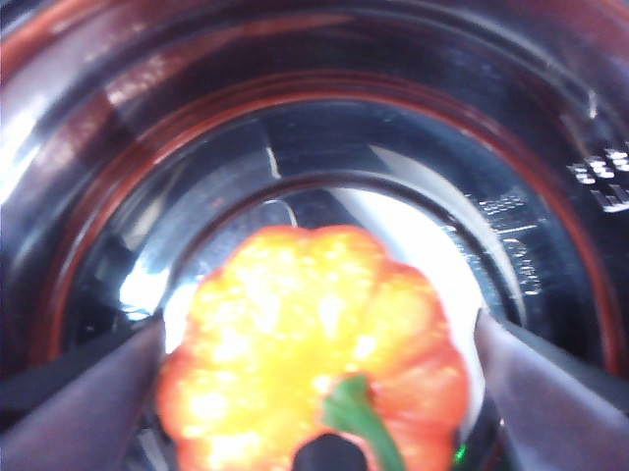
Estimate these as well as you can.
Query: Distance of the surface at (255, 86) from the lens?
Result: 14.3 centimeters.
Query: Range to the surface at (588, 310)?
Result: 14.4 centimeters.
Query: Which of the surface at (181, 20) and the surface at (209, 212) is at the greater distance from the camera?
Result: The surface at (209, 212).
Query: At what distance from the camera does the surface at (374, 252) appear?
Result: 10.3 centimeters.
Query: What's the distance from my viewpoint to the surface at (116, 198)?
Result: 14.4 centimeters.
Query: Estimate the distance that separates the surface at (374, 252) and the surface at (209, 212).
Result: 8.4 centimeters.
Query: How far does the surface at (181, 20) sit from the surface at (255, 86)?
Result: 3.4 centimeters.
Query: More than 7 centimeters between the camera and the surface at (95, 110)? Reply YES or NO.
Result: YES.
